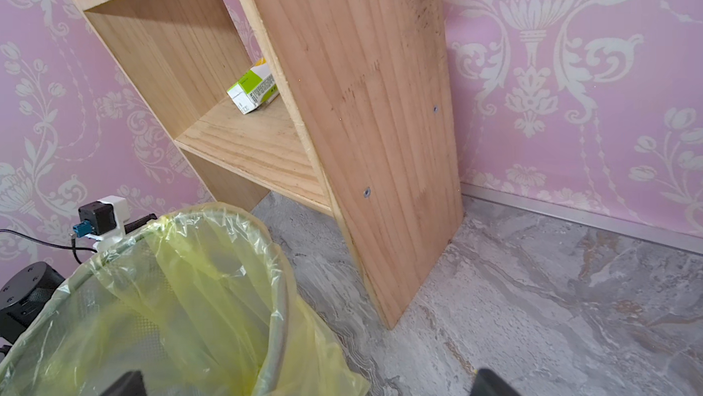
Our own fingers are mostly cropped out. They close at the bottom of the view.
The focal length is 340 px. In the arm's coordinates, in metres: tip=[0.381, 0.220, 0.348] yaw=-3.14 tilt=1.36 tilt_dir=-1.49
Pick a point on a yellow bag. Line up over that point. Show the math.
Yellow bag: at (186, 307)
Spot straight below the gripper: below the picture
Offset right in the picture ≈ -0.178 m
Offset up in the picture ≈ 0.156 m
Picture right, in the arm's axes = (cos(yaw), sin(yaw)) = (cos(-3.14), sin(-3.14)) = (-1.000, -0.002)
Picture up, in the arm's axes = (-sin(yaw), cos(yaw)) = (0.002, -1.000)
Move = offset right · picture right + offset up · picture up = -0.178 · (-1.000, -0.002) + 0.156 · (0.002, -1.000) = (0.178, -0.156) m
New position = tip + move = (0.381, 0.220) + (0.178, -0.156) = (0.559, 0.064) m
Length of the move = √(0.178² + (-0.156)²) = 0.237 m
Lined up before moving (within 0.02 m)? 0.237 ≥ 0.02, so no
